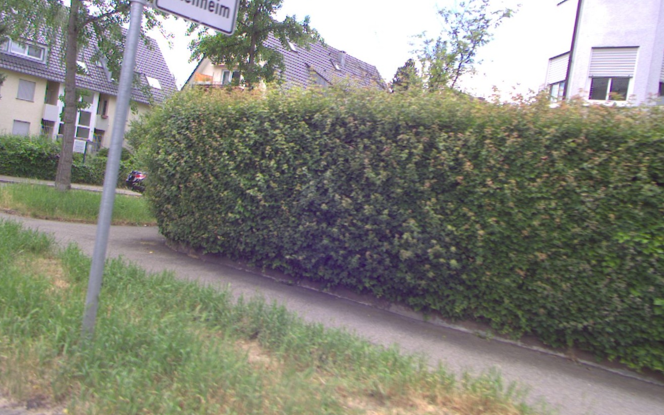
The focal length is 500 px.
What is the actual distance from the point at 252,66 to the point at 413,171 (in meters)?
11.6

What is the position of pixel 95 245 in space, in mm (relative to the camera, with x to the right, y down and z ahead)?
(-3906, 595, 8198)

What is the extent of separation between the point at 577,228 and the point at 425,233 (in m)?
1.58

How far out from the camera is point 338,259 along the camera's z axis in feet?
20.6

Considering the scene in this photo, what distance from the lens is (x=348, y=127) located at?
6.29m

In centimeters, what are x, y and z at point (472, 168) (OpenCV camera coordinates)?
(152, -41, 537)

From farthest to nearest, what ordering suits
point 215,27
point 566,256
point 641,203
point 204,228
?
point 204,228 → point 566,256 → point 641,203 → point 215,27

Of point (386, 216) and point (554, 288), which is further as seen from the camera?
point (386, 216)

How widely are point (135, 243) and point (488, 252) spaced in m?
6.41

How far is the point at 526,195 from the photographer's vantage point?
5.14 m

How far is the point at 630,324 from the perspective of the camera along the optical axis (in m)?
4.75

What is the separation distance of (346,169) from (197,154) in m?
2.69

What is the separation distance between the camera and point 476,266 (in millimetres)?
5428

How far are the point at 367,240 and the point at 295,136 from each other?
1740 millimetres

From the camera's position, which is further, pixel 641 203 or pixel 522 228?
pixel 522 228

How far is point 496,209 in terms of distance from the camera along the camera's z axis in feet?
17.3

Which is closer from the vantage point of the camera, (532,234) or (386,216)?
(532,234)

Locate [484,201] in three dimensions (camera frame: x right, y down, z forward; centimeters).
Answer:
(164, -6, 531)

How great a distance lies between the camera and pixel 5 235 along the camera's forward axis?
5.87m

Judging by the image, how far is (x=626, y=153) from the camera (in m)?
4.76

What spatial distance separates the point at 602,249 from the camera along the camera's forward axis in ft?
15.8

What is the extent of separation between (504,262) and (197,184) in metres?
4.60

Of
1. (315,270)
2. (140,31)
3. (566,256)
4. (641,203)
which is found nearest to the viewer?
(140,31)
